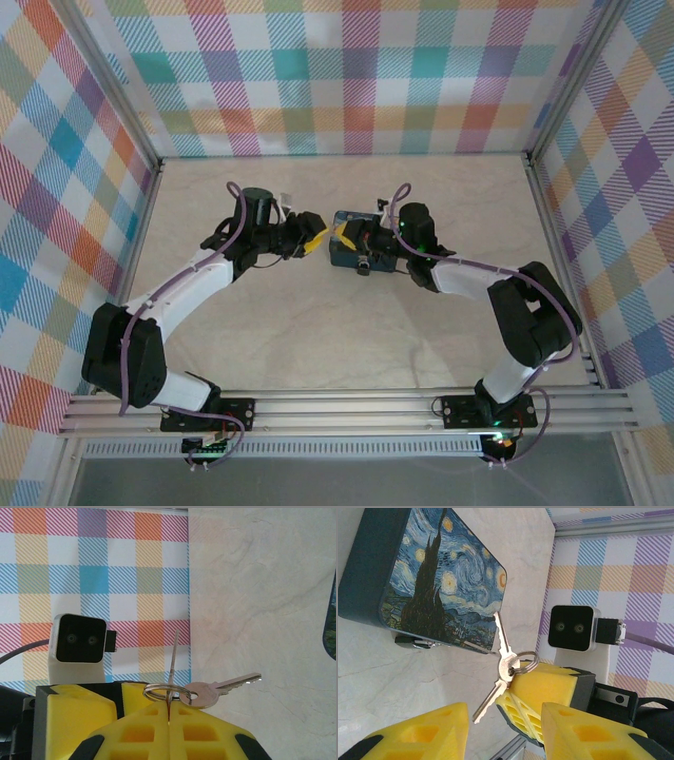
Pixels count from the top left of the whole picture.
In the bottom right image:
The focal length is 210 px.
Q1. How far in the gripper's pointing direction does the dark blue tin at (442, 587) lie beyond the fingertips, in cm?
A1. Roughly 13.4 cm.

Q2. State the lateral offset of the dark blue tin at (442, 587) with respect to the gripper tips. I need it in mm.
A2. 59 mm left to line up with the dark blue tin at (442, 587).

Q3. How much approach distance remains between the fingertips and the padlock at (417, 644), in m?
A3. Estimated 0.145 m.

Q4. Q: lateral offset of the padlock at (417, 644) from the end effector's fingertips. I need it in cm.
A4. Just about 10.1 cm left.

